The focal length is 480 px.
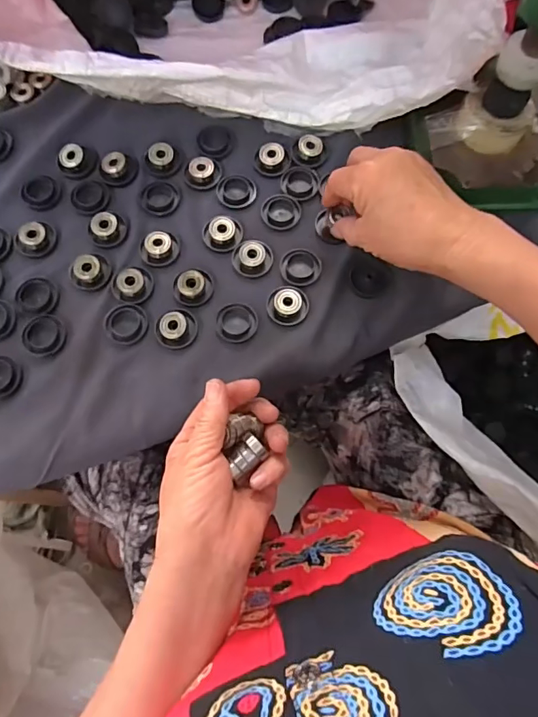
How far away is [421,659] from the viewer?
0.21 m

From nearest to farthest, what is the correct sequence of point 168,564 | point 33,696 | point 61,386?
1. point 168,564
2. point 61,386
3. point 33,696

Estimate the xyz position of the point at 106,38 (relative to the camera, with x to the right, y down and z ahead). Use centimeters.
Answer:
(-15.5, -30.4, 46.0)

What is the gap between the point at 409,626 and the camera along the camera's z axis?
233mm

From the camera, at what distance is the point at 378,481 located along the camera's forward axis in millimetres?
451

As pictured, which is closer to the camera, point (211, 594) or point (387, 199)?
point (211, 594)

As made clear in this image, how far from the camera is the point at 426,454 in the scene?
0.45m

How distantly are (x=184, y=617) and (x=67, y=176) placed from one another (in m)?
0.37

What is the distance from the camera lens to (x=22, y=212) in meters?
0.42

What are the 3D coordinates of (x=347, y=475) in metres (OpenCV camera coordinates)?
(0.077, 0.115, 0.475)

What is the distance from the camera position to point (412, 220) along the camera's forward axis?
31.5 centimetres

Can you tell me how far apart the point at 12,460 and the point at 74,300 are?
0.437ft

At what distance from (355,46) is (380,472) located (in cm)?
39.9

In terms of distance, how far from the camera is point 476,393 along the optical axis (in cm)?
64.1

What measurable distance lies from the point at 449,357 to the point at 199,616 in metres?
0.48

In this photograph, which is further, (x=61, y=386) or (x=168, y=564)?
(x=61, y=386)

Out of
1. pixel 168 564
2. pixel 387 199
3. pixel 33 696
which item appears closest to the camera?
pixel 168 564

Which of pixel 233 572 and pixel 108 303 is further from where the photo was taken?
pixel 108 303

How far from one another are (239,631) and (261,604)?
0.03 m

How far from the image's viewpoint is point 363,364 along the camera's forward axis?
18.77 inches

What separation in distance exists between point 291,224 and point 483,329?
229 mm

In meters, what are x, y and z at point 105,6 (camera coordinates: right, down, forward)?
(-0.161, -0.345, 0.474)

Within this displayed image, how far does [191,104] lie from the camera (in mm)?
437
